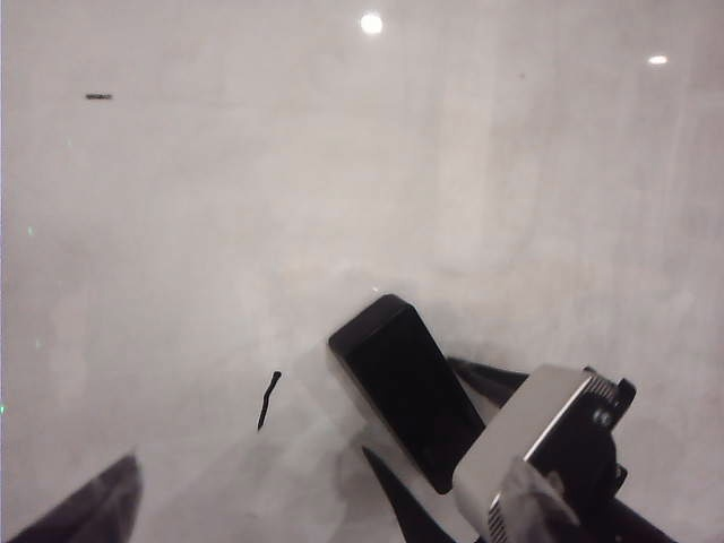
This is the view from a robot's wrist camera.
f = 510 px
With the camera turned upside down around its lens axis, which side of the eraser near (407, 390) would the short black pen stroke near (266, 398) be on, right or left? right
Would the left-right distance between the short black pen stroke near (266, 398) and the eraser near (407, 390) start shrinking if the short black pen stroke near (266, 398) rolled toward the right of the picture? yes
